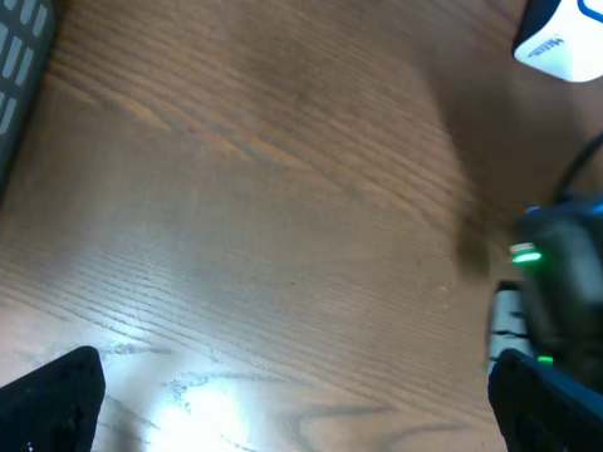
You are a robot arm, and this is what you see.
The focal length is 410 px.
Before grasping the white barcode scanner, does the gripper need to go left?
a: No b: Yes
a

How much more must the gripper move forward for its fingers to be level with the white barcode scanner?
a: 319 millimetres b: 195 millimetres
a

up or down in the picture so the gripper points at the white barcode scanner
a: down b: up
b

